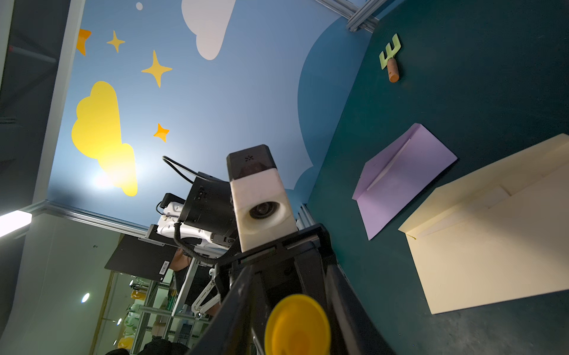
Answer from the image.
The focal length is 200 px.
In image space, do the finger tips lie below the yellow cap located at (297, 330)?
No.
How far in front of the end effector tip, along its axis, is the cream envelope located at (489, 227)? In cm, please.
The fingertips would come level with the cream envelope located at (489, 227) after a forward move of 12.6 cm.
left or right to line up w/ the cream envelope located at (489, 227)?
Relative to the gripper, the cream envelope located at (489, 227) is on the right.
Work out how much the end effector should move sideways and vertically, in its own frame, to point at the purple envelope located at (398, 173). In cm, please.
In the end effector's frame, pointing the fingers straight at the purple envelope located at (398, 173) calls for a shift of 22.4 cm to the right and 10.6 cm down.
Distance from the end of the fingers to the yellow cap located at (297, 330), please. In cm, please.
The Euclidean distance from the gripper fingertips to the yellow cap located at (297, 330) is 2.0 cm.
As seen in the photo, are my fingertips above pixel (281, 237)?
No.
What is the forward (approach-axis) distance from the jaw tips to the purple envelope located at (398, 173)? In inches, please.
The forward distance from the fingertips along the approach axis to the purple envelope located at (398, 173) is 11.7 in.
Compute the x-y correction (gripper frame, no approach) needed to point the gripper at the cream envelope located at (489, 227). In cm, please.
In the gripper's own frame, pointing the fingers straight at the cream envelope located at (489, 227) calls for a shift of 24.3 cm to the right and 8.4 cm down.
